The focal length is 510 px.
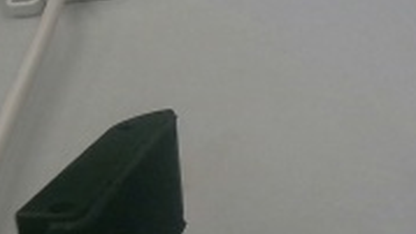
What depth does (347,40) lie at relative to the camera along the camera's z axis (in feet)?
0.821

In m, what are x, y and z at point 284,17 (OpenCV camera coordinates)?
(0.042, -0.054, 0.269)

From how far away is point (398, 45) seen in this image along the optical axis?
0.799 feet

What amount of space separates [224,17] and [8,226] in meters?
0.144

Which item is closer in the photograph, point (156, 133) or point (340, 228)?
point (156, 133)

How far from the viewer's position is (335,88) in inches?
8.86

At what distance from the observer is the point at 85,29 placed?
27.5cm

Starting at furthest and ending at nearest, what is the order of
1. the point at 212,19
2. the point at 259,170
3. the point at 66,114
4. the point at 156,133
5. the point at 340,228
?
the point at 212,19 → the point at 66,114 → the point at 259,170 → the point at 340,228 → the point at 156,133

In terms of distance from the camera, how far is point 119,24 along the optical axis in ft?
0.907

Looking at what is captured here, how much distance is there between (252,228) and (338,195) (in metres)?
0.034

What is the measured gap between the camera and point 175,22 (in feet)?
0.898

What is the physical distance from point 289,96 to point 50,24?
11.6 cm

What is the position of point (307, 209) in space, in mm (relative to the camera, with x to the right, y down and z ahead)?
(37, 34, 182)

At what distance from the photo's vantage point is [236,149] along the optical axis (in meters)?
0.206

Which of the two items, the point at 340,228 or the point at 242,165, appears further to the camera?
the point at 242,165

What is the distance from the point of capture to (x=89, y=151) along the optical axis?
0.280 feet

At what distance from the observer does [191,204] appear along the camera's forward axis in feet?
0.622

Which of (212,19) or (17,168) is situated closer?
(17,168)

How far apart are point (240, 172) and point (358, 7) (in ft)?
0.427

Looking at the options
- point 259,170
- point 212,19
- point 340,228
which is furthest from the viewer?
point 212,19

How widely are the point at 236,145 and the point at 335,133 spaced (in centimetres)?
4.2

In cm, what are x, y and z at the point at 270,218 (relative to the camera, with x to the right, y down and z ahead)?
(2.3, 3.7, 18.1)

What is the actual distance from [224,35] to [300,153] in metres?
0.088
